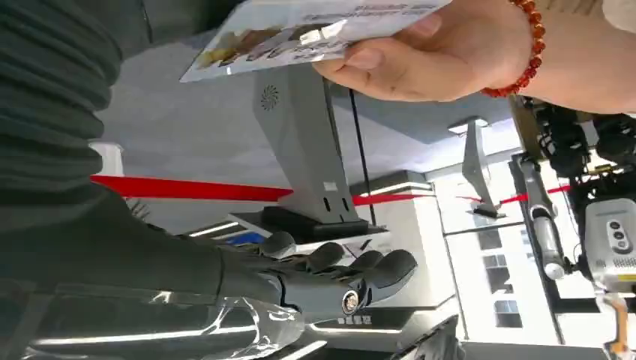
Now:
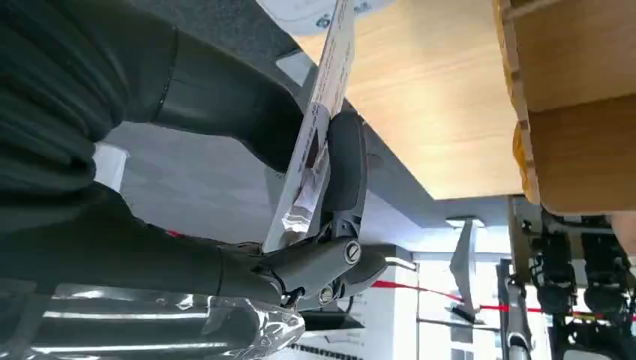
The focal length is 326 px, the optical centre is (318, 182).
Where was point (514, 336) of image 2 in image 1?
[535, 209]
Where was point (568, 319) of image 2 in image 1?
[584, 178]
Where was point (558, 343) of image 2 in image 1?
[578, 203]
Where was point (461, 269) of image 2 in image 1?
[474, 171]
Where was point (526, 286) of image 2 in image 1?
[540, 162]
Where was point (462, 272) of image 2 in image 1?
[475, 173]
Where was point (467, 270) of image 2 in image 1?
[480, 171]
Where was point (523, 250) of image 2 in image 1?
[529, 128]
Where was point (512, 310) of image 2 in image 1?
[529, 187]
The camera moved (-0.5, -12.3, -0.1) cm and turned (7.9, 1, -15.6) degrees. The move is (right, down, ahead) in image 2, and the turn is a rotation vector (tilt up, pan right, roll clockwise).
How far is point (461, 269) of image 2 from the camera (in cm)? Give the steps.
Same point in image 1: (474, 171)
Lens distortion: small
Corrected for the turn = (474, 171) rotated by (-7.9, -1, 15.6) degrees = (460, 257)
Shift in y = 257 - 269 = -12 px
Pixels from centre = 257 - 182 = 75 px
Depth = (focal length * move down - pixels from centre * move ahead) / shift = (326 * (-12.3) - 75 * (-0.1)) / (-12) = (-4009.8 - (-7.5)) / (-12) = -4002.3 / (-12) = 333.5 cm
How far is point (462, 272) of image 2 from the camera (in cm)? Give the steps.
Same point in image 1: (475, 173)
Lens distortion: small
Corrected for the turn = (475, 173) rotated by (-7.9, -1, 15.6) degrees = (461, 260)
Shift in y = 260 - 272 = -12 px
Pixels from centre = 260 - 182 = 78 px
Depth = (focal length * move down - pixels from centre * move ahead) / shift = (326 * (-12.3) - 78 * (-0.1)) / (-12) = (-4009.8 - (-7.8)) / (-12) = -4002 / (-12) = 333.5 cm
